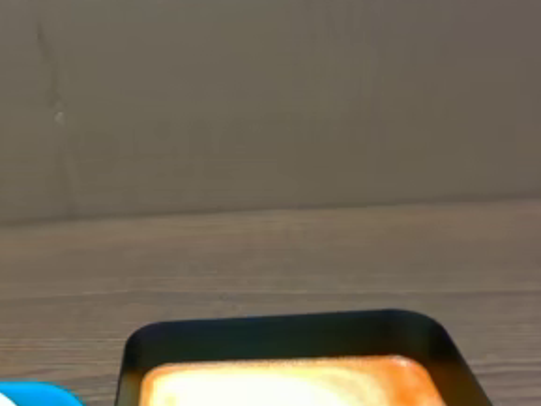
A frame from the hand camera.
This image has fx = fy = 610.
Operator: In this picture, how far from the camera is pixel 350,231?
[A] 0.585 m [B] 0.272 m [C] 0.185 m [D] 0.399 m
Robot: A
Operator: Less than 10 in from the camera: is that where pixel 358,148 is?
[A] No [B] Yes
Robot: A
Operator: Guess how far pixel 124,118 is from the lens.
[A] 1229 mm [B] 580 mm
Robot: B
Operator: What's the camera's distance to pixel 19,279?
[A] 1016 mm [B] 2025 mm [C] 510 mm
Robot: C
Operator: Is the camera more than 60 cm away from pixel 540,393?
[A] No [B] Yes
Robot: A
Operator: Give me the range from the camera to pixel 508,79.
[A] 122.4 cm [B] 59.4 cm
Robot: B
